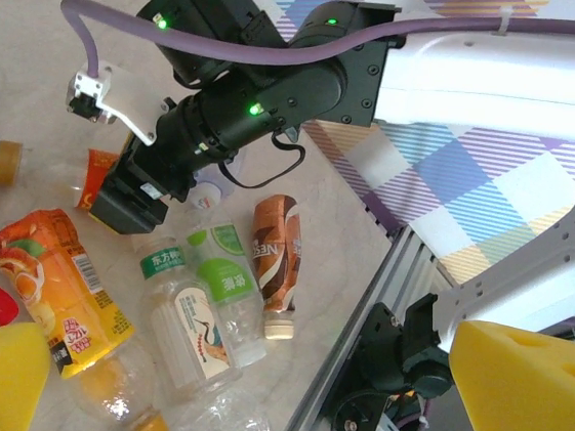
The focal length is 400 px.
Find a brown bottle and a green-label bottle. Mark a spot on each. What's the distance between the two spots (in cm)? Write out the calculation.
Brown bottle: at (277, 257), depth ~ 45.5 cm
Green-label bottle: at (226, 284), depth ~ 39.1 cm
Difference across the image ~ 5.7 cm
Depth difference = 45.5 - 39.1 = 6.4 cm
Straight-line distance = sqrt(difference across the image**2 + depth difference**2) = sqrt(5.7**2 + 6.4**2) = 8.6 cm
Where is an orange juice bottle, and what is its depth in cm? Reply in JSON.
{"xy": [57, 288], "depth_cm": 30.0}
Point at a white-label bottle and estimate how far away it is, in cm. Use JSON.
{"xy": [185, 318], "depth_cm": 34.6}
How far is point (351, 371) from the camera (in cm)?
48.9
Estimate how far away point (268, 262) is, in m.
0.458
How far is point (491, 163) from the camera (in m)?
0.629
